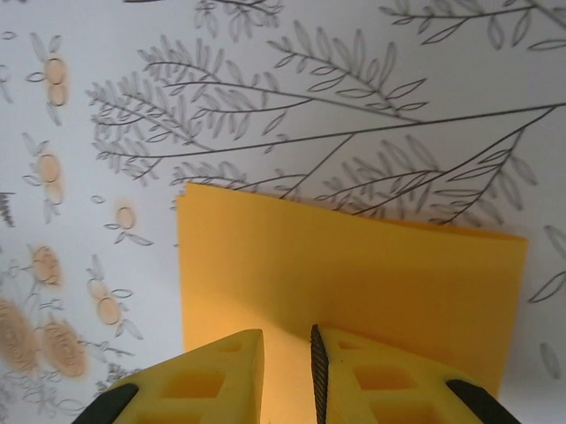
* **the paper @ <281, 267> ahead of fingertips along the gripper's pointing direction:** 1.4 centimeters
